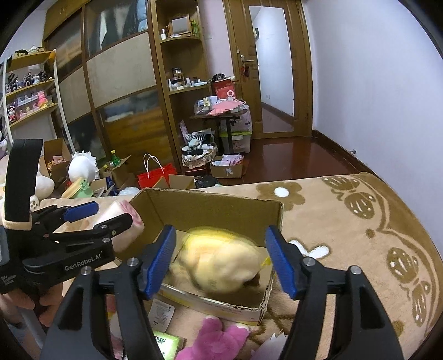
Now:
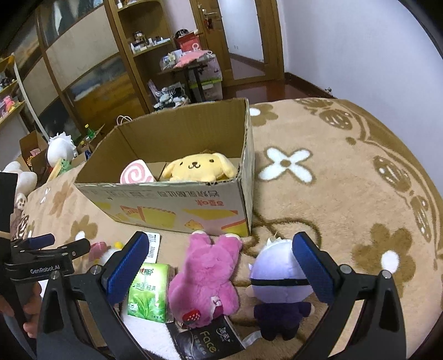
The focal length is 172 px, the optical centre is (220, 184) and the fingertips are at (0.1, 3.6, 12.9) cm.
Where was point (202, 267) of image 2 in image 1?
[211, 351]
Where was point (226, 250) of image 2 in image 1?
[235, 339]
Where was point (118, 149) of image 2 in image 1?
[143, 211]
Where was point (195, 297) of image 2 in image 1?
out of view
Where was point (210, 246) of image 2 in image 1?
[221, 334]
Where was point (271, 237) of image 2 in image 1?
[276, 331]
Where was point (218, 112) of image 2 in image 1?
[251, 208]
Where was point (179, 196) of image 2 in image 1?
[205, 302]
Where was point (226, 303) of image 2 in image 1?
out of view
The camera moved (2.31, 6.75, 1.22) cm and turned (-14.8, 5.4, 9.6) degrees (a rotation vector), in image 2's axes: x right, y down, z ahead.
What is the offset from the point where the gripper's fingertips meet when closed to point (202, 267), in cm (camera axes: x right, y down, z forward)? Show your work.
Match in image 1: (211, 351)
Lens distortion: too large to triangulate
Depth: about 14.9 cm
Right of the camera: about -1.8 cm
Down from the camera: about 7.9 cm
Offset = (right, down, depth) - fingertips = (-1.8, 7.9, 14.9) - (0.1, 3.6, 12.9) = (-1.9, 4.3, 2.0) cm
Is that point where the fingertips would close? no
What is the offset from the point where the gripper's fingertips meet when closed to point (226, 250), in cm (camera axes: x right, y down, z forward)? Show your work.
Match in image 1: (235, 339)
Lens distortion: too large to triangulate
Depth: about 16.5 cm
Right of the camera: about 0.6 cm
Down from the camera: about 6.7 cm
Offset = (right, down, depth) - fingertips = (0.6, 6.7, 16.5) - (0.1, 3.6, 12.9) = (0.5, 3.1, 3.6) cm
Is that point where the fingertips would close? no
